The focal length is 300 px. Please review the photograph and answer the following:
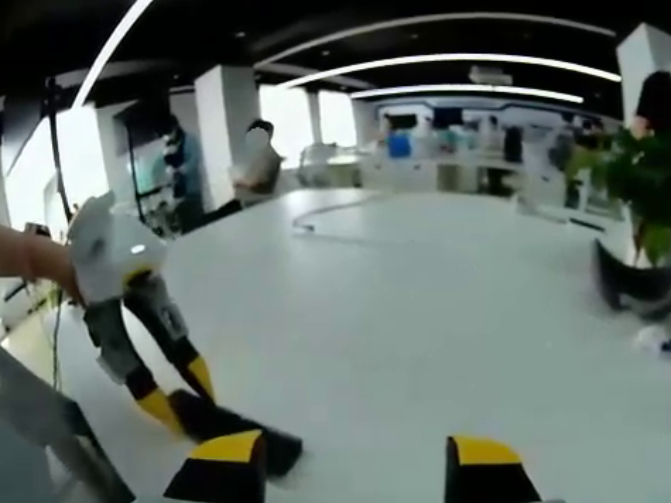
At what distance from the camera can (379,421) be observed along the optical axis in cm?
21.5

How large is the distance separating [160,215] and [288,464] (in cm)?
226.9

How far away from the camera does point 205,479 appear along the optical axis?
0.06m

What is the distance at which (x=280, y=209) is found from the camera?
3.387 feet

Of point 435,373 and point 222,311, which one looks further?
point 222,311

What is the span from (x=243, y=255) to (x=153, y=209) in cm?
175.1

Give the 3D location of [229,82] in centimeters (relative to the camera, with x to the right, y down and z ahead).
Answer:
(-133.5, -216.4, 318.5)

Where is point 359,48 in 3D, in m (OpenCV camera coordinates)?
(0.285, -2.909, 3.543)

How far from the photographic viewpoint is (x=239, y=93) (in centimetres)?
333.6

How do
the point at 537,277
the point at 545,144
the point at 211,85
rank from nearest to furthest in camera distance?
the point at 537,277 → the point at 545,144 → the point at 211,85

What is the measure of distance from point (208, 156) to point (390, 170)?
2353 millimetres

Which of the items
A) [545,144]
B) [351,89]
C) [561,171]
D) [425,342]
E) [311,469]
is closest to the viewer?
[311,469]

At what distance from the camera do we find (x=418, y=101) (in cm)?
455.4

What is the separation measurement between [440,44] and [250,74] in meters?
2.60

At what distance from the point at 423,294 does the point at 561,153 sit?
2.98 meters

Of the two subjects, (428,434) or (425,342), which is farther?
(425,342)

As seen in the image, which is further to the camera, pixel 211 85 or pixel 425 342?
pixel 211 85

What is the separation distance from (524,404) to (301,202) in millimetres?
1009

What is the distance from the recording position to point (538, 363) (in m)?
0.24

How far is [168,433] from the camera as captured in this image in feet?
0.70

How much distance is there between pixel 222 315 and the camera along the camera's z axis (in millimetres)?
408

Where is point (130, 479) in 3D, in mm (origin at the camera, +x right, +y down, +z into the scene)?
(-187, 188, 157)

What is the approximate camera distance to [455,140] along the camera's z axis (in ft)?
10.99
